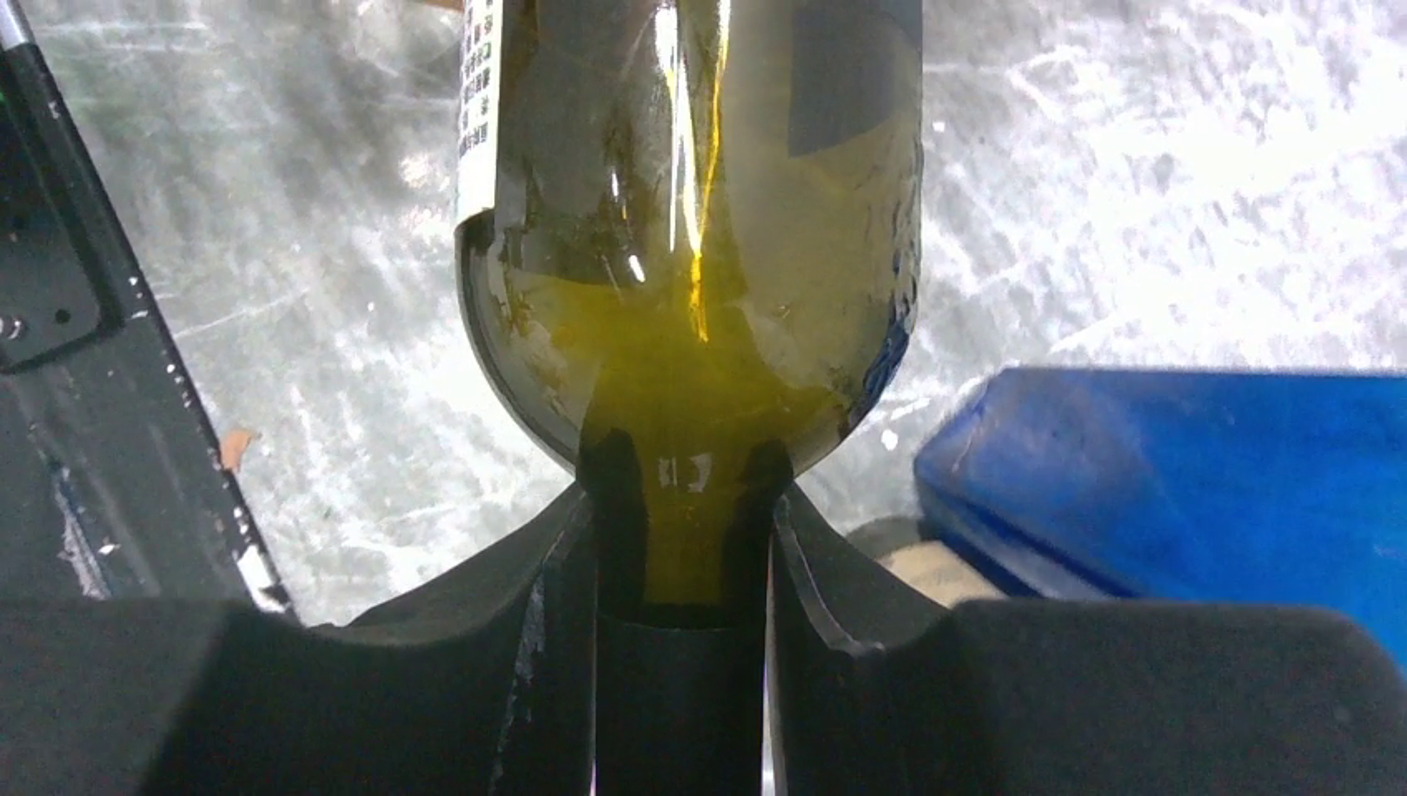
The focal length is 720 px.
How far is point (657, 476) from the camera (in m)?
0.105
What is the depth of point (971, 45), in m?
0.288
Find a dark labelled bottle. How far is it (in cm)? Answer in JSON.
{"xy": [686, 236], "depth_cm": 8.9}
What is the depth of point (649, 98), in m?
0.087
